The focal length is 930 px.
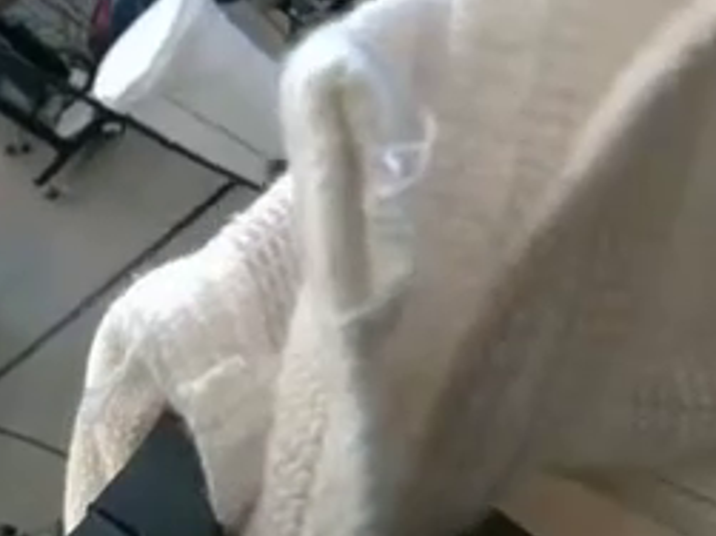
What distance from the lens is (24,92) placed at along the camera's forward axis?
147.87 inches

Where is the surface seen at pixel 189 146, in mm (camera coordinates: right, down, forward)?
(-520, -373, 2799)

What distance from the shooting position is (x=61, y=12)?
3.509m

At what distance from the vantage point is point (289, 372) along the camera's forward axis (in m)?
0.086

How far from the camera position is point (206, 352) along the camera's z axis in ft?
0.307

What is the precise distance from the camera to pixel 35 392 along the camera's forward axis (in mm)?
3193

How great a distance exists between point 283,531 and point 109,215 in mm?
3576

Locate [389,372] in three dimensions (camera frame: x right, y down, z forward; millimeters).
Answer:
(2, 9, 84)

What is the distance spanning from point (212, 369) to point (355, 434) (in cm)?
2.0

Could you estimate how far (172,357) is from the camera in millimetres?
94

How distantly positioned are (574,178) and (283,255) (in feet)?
0.096

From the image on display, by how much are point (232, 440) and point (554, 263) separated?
35 millimetres

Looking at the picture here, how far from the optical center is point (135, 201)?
345.2 cm

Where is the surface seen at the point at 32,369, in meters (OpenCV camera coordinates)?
(-1.207, 0.377, 3.288)

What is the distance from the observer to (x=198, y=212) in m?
3.058

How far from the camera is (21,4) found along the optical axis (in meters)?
3.460
